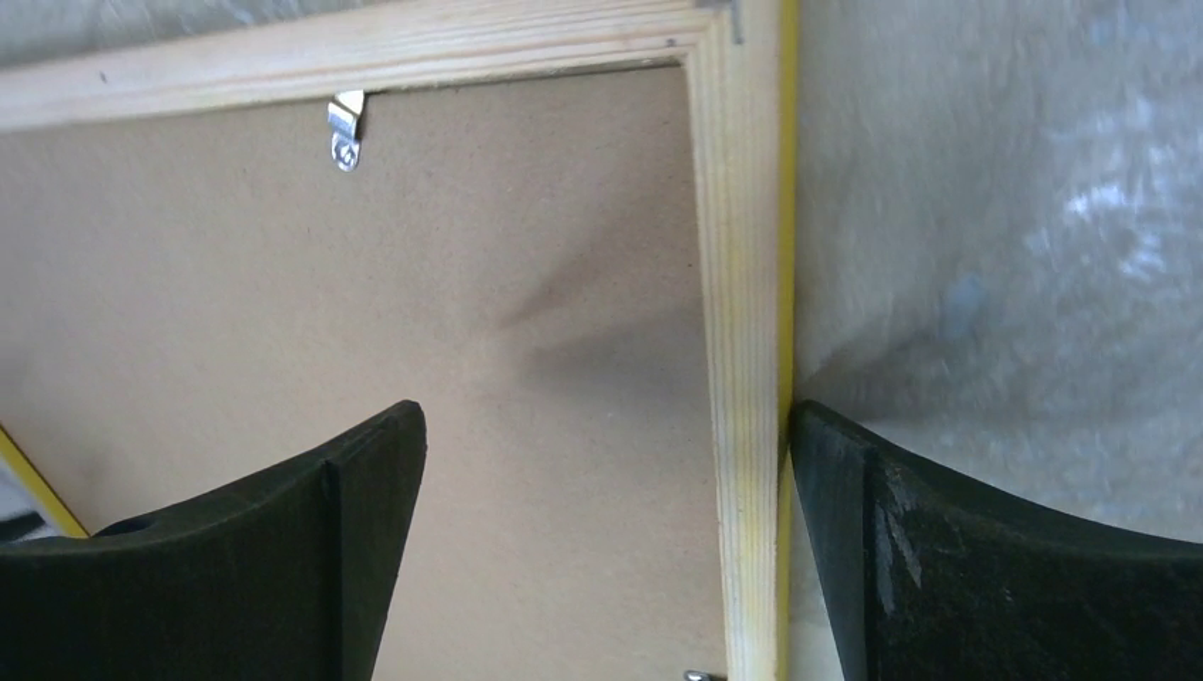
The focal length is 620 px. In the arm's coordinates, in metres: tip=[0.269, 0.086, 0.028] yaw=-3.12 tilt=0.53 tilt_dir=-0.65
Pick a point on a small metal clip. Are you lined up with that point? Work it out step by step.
Small metal clip: pixel (344, 109)
Going straight down, the gripper lands at: (629, 381)
Error right in the image: about -0.076 m
Error up in the image: about 0.062 m
Image right, in the arm's axes = (cos(yaw), sin(yaw)) = (cos(-3.12), sin(-3.12)) = (-1.000, -0.022)
Image up, in the arm's axes = (-sin(yaw), cos(yaw)) = (0.022, -1.000)
Move = error right * image right + error up * image up = -0.076 * (-1.000, -0.022) + 0.062 * (0.022, -1.000) = (0.077, -0.060) m
New position = tip + move = (0.269, 0.086) + (0.077, -0.060) = (0.346, 0.026) m
Length of the move = sqrt(0.077^2 + (-0.060)^2) = 0.098 m
Lined up (within 0.02 m)? 0.098 >= 0.02, so no
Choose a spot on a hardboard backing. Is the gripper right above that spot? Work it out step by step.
Hardboard backing: pixel (248, 294)
Going straight down, the gripper lands at: (629, 381)
Error right in the image: about -0.137 m
Error up in the image: about -0.002 m
Image right, in the arm's axes = (cos(yaw), sin(yaw)) = (cos(-3.12), sin(-3.12)) = (-1.000, -0.022)
Image up, in the arm's axes = (-sin(yaw), cos(yaw)) = (0.022, -1.000)
Move = error right * image right + error up * image up = -0.137 * (-1.000, -0.022) + (-0.002) * (0.022, -1.000) = (0.137, 0.005) m
New position = tip + move = (0.269, 0.086) + (0.137, 0.005) = (0.406, 0.091) m
Length of the move = sqrt(0.137^2 + 0.005^2) = 0.137 m
Lined up (within 0.02 m)? 0.137 >= 0.02, so no
